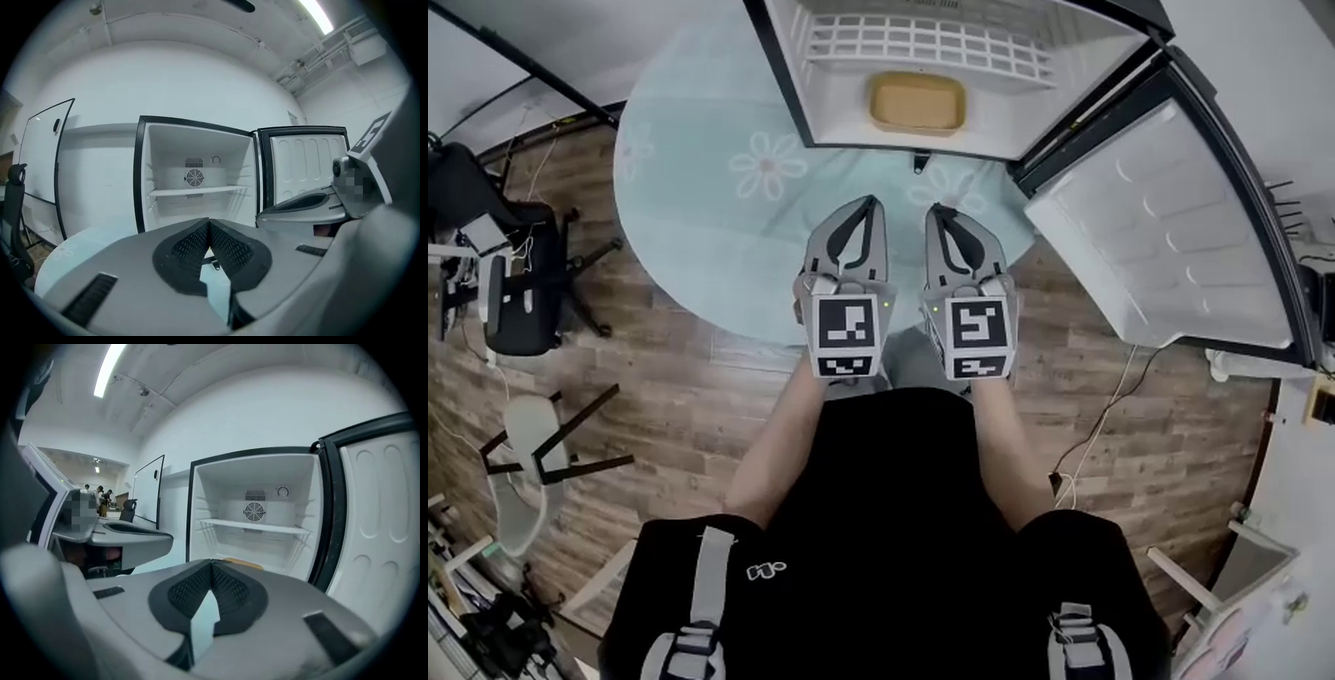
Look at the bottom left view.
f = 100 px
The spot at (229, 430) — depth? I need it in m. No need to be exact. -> 0.83m
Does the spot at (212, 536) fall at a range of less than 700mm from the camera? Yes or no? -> Yes
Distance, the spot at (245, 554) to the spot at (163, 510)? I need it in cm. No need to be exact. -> 151cm
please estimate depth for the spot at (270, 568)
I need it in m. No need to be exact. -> 0.37m
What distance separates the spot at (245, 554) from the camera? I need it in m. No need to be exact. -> 0.44m
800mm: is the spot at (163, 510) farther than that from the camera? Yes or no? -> Yes
